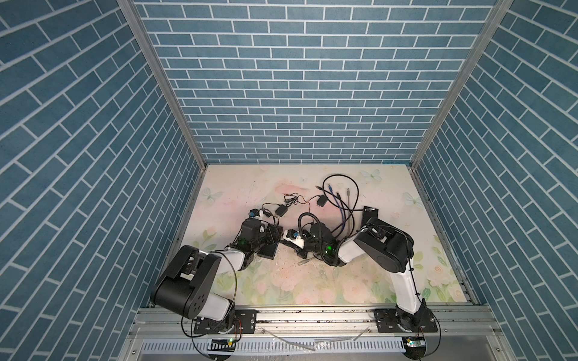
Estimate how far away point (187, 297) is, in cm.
43.4
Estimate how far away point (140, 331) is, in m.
0.736
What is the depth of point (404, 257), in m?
0.550
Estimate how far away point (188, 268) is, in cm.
50.5
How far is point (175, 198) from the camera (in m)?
1.008
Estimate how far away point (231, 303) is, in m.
0.671
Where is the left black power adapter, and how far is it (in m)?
(282, 210), 1.030 m
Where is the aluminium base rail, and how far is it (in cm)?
(254, 333), 73.3 cm
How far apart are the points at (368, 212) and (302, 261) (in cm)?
37.2
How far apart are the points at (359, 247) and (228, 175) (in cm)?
85.0
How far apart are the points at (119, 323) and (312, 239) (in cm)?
66.4
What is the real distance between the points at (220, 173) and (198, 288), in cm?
85.4
